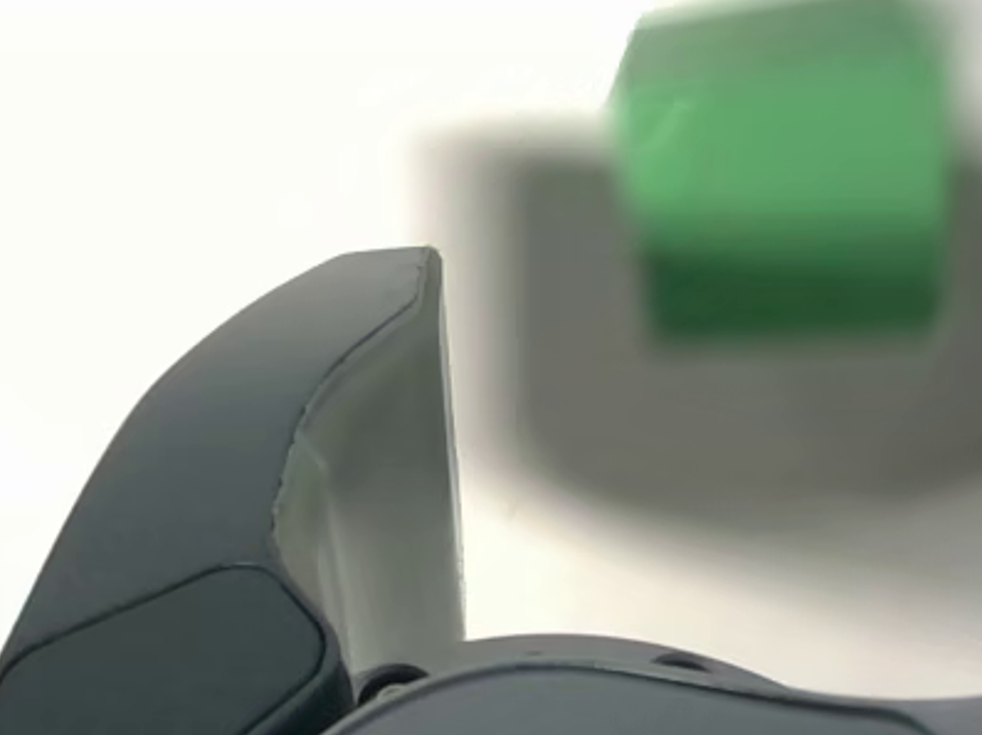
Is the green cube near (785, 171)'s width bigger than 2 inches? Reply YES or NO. NO.
